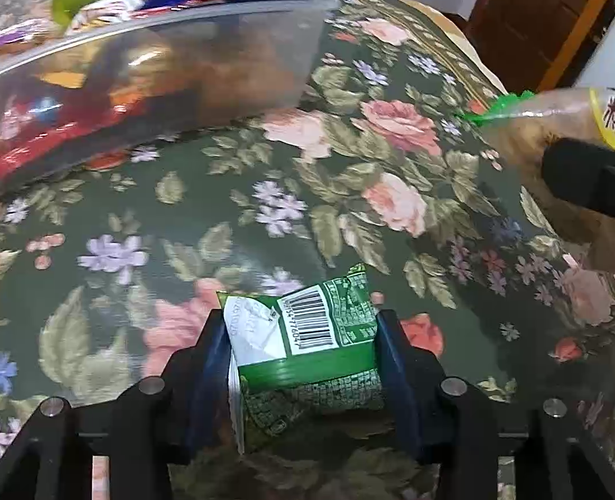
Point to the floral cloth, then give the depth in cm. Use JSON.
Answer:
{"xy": [246, 202], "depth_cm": 15.4}

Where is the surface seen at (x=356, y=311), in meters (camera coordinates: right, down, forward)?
(0.016, 0.020, 0.111)

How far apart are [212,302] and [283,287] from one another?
28mm

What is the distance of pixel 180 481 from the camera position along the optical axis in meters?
0.094

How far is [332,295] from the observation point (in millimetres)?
114

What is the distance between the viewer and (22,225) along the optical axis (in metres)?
0.127

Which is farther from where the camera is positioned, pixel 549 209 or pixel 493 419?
pixel 549 209

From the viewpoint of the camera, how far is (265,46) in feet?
0.482

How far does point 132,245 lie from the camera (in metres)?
0.131

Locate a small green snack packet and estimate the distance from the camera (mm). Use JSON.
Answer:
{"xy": [321, 346], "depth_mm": 103}

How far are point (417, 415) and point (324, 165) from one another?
133mm

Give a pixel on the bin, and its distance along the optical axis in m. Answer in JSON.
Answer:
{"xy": [131, 87], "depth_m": 0.129}

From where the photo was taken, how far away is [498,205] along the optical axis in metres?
0.190

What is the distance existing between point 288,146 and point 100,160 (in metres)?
0.098

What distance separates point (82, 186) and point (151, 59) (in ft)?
0.224

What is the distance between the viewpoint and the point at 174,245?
13.5 centimetres

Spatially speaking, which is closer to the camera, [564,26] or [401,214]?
[401,214]

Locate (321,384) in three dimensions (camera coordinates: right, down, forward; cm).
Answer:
(0.4, 4.2, 10.4)

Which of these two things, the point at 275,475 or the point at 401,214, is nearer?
the point at 275,475

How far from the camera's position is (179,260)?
133mm
